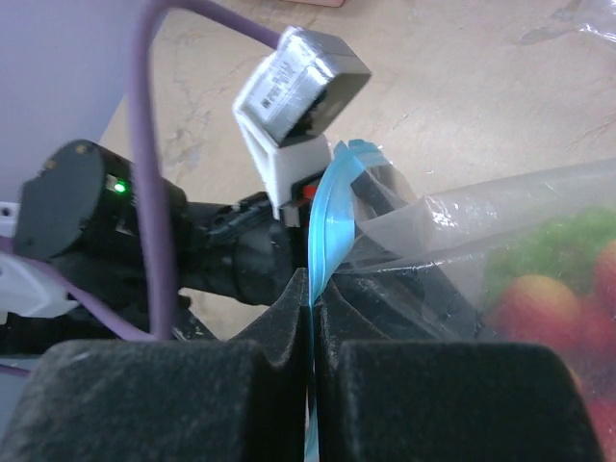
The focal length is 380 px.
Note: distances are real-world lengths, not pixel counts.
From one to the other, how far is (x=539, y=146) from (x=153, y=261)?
0.274 m

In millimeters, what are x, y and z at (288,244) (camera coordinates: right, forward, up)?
(-12, 173, -4)

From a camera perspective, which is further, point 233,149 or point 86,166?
point 233,149

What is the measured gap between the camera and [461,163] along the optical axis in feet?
0.998

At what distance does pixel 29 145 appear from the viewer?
562 mm

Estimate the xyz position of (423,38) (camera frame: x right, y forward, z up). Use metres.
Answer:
(0.101, 0.349, 0.184)

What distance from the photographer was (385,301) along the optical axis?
0.544 feet

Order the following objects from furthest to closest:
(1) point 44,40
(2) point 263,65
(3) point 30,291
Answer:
1. (1) point 44,40
2. (3) point 30,291
3. (2) point 263,65

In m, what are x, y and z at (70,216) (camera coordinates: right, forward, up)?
(-0.100, 0.154, 0.008)

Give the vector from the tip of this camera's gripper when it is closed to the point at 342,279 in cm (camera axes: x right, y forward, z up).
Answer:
(1.3, 1.2, -0.3)

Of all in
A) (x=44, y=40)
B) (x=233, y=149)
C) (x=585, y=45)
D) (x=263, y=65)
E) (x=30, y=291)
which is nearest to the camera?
(x=263, y=65)

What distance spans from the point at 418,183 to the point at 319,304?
0.784 ft

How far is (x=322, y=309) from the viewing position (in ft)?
0.329

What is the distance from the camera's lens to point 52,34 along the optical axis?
1.723 ft

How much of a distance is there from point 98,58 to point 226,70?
0.247 metres

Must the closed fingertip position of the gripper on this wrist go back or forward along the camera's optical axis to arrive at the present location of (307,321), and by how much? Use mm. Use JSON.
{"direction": "back", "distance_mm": 54}

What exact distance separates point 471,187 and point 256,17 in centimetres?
36.2

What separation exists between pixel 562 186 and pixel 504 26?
151 mm

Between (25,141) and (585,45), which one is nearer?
(585,45)

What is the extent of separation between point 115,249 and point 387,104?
0.274 metres

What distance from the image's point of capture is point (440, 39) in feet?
1.115

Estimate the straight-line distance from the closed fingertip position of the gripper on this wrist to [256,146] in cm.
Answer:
6.3

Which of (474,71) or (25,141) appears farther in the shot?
(25,141)

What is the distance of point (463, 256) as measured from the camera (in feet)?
0.893

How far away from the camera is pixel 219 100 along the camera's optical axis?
47.5 centimetres

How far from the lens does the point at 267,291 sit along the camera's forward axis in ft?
0.642

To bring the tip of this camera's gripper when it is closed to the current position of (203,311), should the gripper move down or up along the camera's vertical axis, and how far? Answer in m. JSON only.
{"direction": "down", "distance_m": 0.065}
